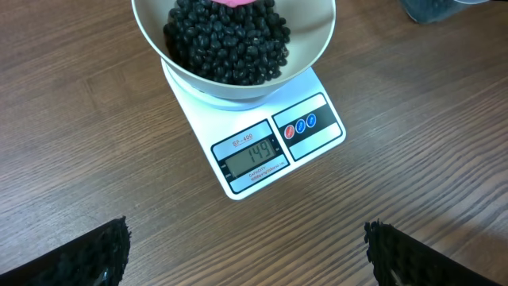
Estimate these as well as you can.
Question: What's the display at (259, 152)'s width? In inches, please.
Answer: 0.8 inches

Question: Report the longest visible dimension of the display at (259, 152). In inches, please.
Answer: 2.0 inches or so.

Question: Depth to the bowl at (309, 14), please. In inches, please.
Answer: Estimated at 10.0 inches.

